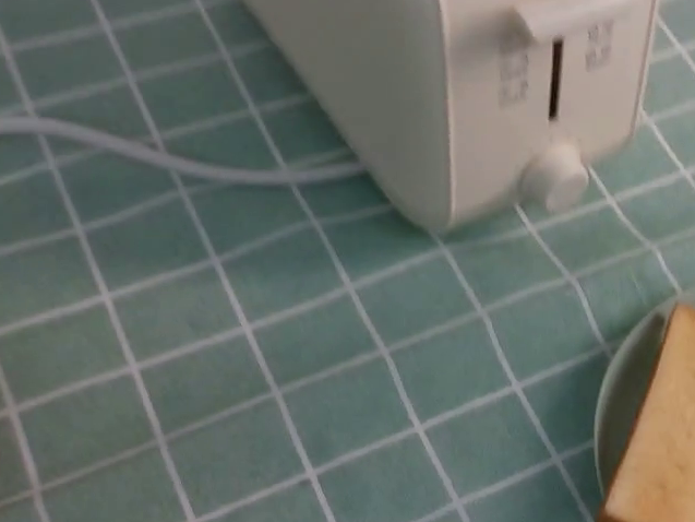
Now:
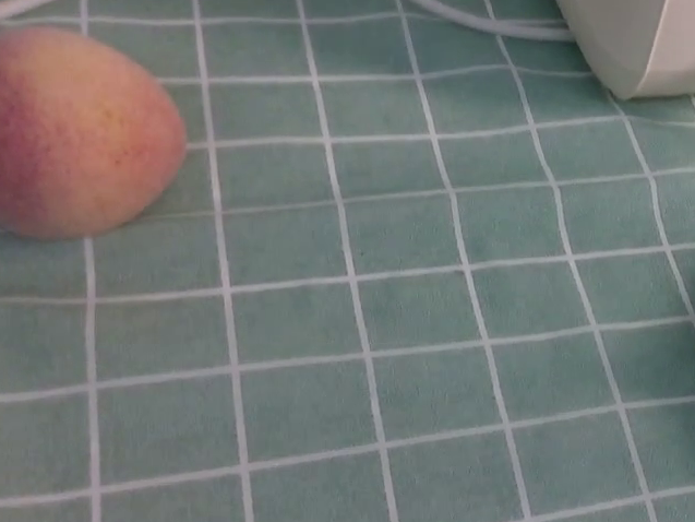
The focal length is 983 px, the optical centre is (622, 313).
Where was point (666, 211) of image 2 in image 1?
[507, 345]
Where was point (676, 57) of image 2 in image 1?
[480, 190]
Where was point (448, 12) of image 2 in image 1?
[232, 181]
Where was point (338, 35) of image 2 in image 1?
[120, 234]
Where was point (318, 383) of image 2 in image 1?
out of view
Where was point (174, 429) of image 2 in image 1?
out of view
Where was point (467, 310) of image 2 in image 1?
out of view
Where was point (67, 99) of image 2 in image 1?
out of view
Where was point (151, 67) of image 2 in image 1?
out of view
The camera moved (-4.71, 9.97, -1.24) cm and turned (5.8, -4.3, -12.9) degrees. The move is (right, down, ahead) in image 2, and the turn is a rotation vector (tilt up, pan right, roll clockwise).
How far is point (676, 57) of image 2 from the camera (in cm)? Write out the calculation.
In image 1: (480, 190)
Lens distortion: small
Without the rotation = (480, 190) rotated by (-5.8, 4.3, 12.9) degrees = (574, 270)
Shift in y = 270 - 57 = 213 px
Pixels from centre = 270 - 313 = -43 px
Depth = (focal length * move down - pixels from centre * move ahead) / shift = (983 * 9.97 - (-43) * (-1.24)) / 213 = (9800.51 - 53.32) / 213 = 9747.19 / 213 = 45.8 cm
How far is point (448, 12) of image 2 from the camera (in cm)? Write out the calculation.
In image 1: (232, 181)
Lens distortion: small
Without the rotation = (232, 181) rotated by (-5.8, 4.3, 12.9) degrees = (345, 210)
Shift in y = 210 - 12 = 198 px
Pixels from centre = 210 - 313 = -103 px
Depth = (focal length * move down - pixels from centre * move ahead) / shift = (983 * 9.97 - (-103) * (-1.24)) / 198 = (9800.51 - 127.72) / 198 = 9672.79 / 198 = 48.9 cm
